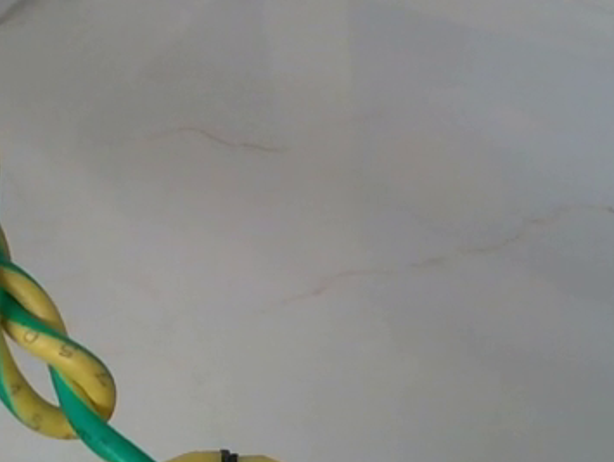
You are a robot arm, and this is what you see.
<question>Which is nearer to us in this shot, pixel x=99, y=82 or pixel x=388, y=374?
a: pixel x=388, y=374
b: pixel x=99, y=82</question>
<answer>a</answer>
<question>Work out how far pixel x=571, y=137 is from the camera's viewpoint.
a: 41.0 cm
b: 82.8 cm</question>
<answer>a</answer>
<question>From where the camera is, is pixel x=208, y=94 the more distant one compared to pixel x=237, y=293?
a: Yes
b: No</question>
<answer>a</answer>
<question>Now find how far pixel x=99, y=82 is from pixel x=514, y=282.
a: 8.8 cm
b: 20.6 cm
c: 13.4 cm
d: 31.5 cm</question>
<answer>d</answer>
